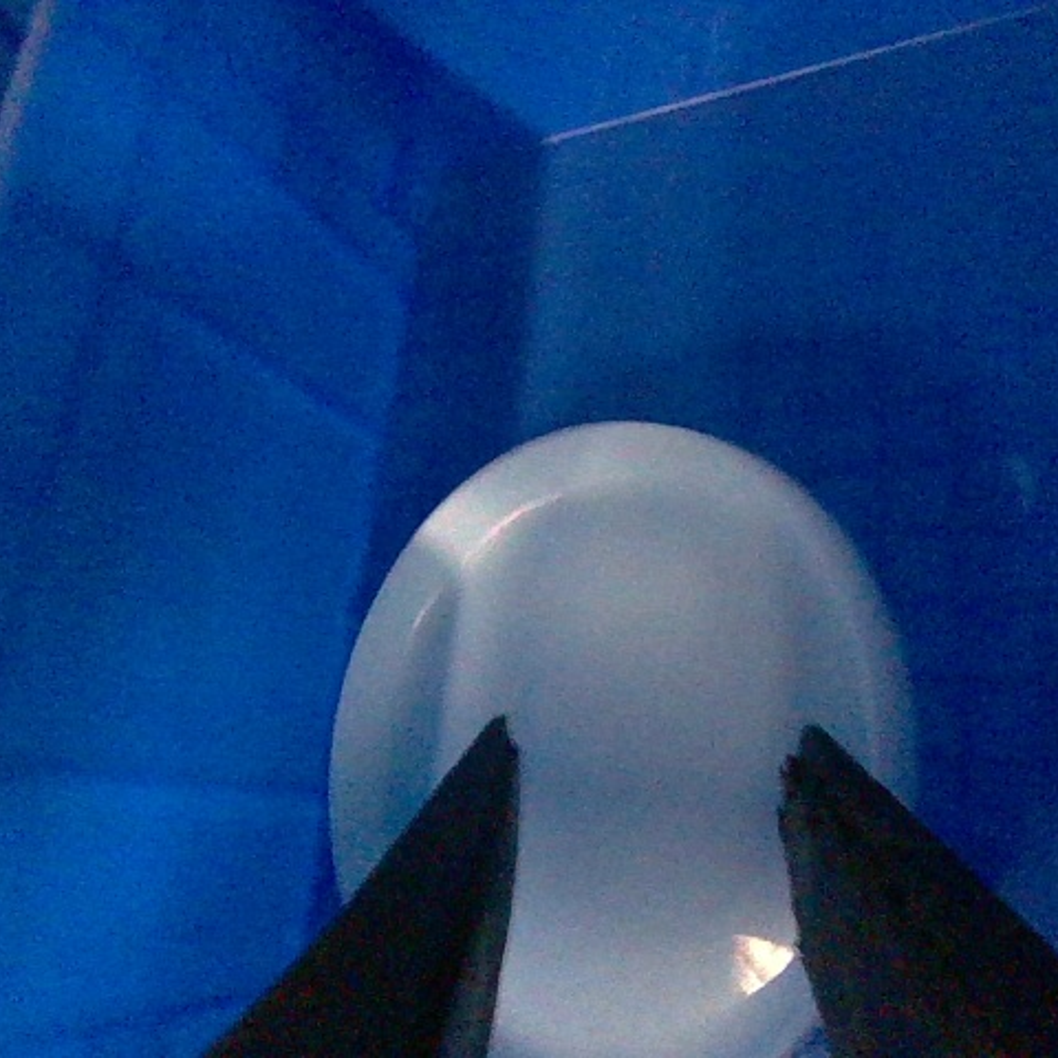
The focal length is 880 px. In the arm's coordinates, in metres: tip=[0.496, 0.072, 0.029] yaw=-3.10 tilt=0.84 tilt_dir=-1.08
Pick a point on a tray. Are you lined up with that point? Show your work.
Tray: pixel (620, 594)
Going straight down, the gripper lands at: (860, 747)
Offset right in the image: about -0.072 m
Offset up in the image: about 0.047 m
Image right, in the arm's axes = (cos(yaw), sin(yaw)) = (cos(-3.10), sin(-3.10)) = (-0.999, -0.042)
Image up, in the arm's axes = (-sin(yaw), cos(yaw)) = (0.042, -0.999)
Move = offset right * image right + offset up * image up = -0.072 * (-0.999, -0.042) + 0.047 * (0.042, -0.999) = (0.074, -0.044) m
New position = tip + move = (0.496, 0.072) + (0.074, -0.044) = (0.570, 0.028) m
Distance to move = sqrt(0.074^2 + (-0.044)^2) = 0.086 m
Lined up (within 0.02 m)? 0.086 >= 0.02, so no
